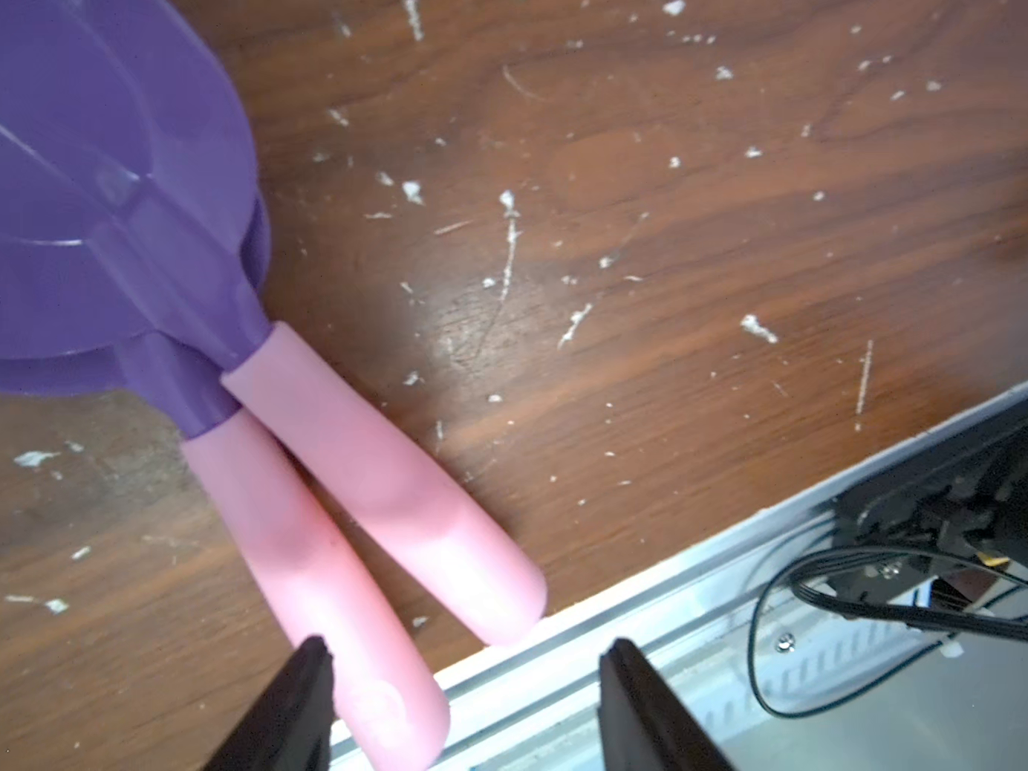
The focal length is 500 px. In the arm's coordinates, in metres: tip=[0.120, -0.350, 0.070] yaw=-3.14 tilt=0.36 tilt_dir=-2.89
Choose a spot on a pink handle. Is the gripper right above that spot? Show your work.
Pink handle: at (304, 559)
Going straight down, the gripper lands at: (422, 532)
Error right in the image ~ -0.027 m
Error up in the image ~ -0.003 m
Image right, in the arm's axes = (cos(yaw), sin(yaw)) = (cos(-3.14), sin(-3.14)) = (-1.000, -0.002)
Image up, in the arm's axes = (-sin(yaw), cos(yaw)) = (0.002, -1.000)
Move = error right * image right + error up * image up = -0.027 * (-1.000, -0.002) + (-0.003) * (0.002, -1.000) = (0.027, 0.003) m
Target = tip + move = (0.120, -0.350) + (0.027, 0.003) = (0.147, -0.347) m
Distance to move = sqrt(0.027**2 + 0.003**2) = 0.027 m
Lined up (within 0.02 m)? 0.027 >= 0.02, so no
